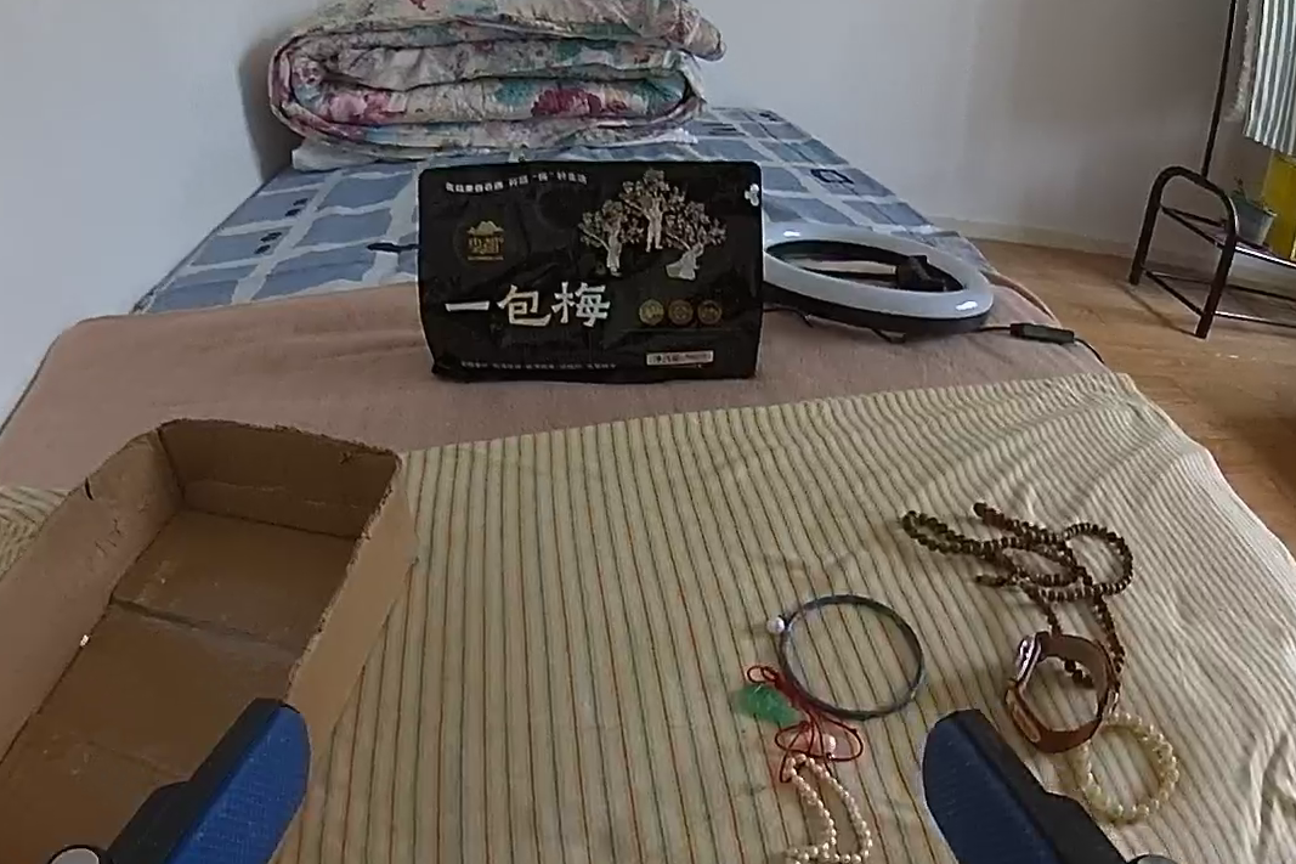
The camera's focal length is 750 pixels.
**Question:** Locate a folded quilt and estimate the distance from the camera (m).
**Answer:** column 486, row 46, 1.03 m

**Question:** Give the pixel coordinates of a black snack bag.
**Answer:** column 592, row 283

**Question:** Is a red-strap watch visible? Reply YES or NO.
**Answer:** YES

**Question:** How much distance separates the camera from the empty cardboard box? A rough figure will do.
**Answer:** The distance between the camera and the empty cardboard box comes out to 0.32 m.

